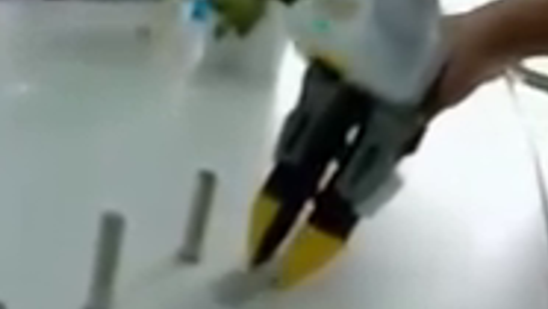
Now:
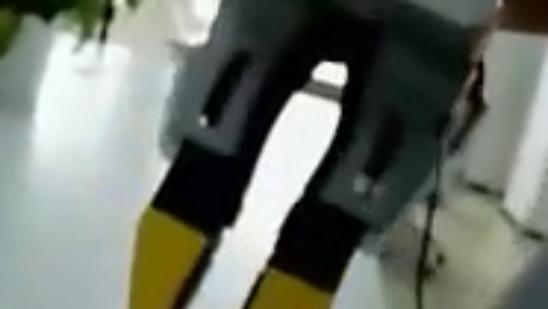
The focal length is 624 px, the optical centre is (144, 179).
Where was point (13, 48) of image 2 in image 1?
[257, 26]
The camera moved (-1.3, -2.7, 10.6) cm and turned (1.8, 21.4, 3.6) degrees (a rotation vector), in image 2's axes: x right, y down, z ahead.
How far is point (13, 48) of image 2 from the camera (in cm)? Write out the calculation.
Match in image 1: (257, 26)
Lens distortion: small
Corrected for the turn = (257, 26) rotated by (-1.8, -21.4, -3.6) degrees = (12, 47)
Disparity in x = 12 - 13 = -1 px, too small to triangulate
Estimated depth ~ 80.8 cm
